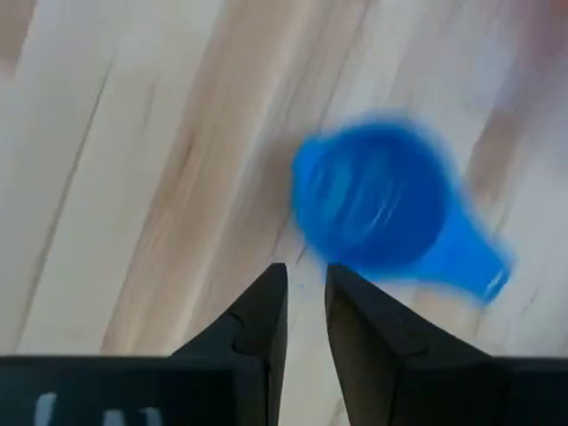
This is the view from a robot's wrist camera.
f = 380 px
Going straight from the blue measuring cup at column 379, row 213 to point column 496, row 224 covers 3.4 inches.
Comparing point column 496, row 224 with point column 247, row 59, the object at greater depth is point column 496, row 224.
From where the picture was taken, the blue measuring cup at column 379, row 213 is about 9.0 inches away.
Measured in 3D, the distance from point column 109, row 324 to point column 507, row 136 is 10.6 inches.
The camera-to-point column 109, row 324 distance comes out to 8.7 inches.
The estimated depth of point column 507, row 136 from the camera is 9.7 inches.
